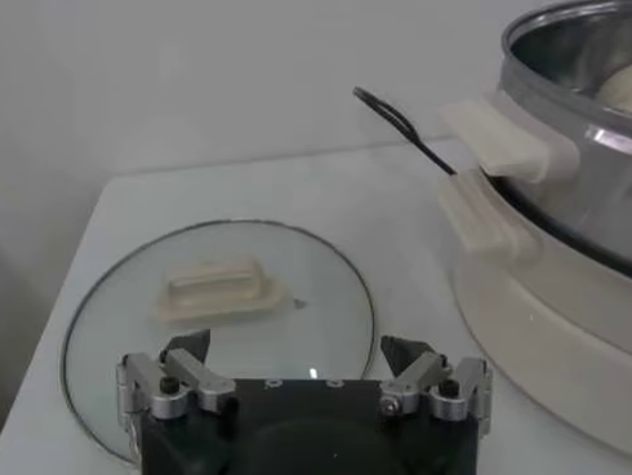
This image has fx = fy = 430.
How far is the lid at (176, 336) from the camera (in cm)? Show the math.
Real span ~ 28.6 cm
Edge pixels: (62, 377), (358, 272)
Apparent span = sqrt((358 - 62)**2 + (377 - 272)**2) = 314 px
Distance = focal length * real span / apparent span = 430 * 28.6 / 314 = 39.2 cm
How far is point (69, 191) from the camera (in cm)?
60.6
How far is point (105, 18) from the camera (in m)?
0.481
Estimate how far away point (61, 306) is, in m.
0.424
